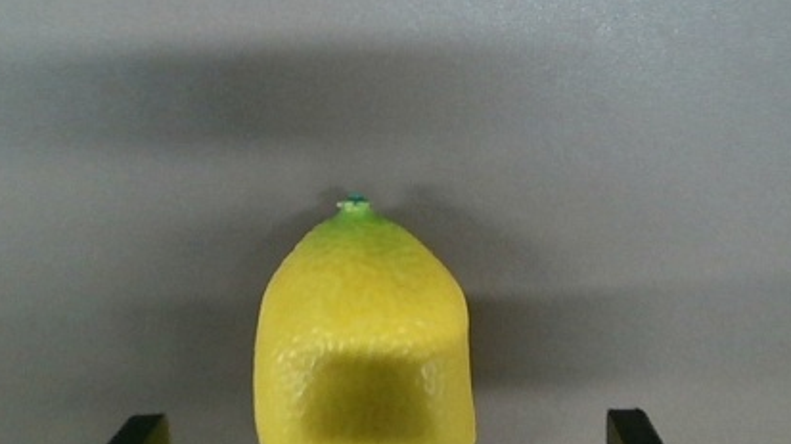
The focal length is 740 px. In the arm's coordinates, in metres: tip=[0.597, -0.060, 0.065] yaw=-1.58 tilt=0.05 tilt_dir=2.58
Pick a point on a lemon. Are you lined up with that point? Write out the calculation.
Lemon: at (361, 383)
Spot straight below the gripper: (395, 391)
Error right in the image ≈ -0.008 m
Error up in the image ≈ 0.003 m
Image right, in the arm's axes = (cos(yaw), sin(yaw)) = (cos(-1.58), sin(-1.58)) = (-0.009, -1.000)
Image up, in the arm's axes = (-sin(yaw), cos(yaw)) = (1.000, -0.009)
Move = error right · image right + error up · image up = -0.008 · (-0.009, -1.000) + 0.003 · (1.000, -0.009) = (0.003, 0.008) m
Target = tip + move = (0.597, -0.060) + (0.003, 0.008) = (0.600, -0.052) m
Distance to move = √(0.003² + 0.008²) = 0.009 m
Lined up (within 0.02 m)? 0.009 < 0.02, so yes
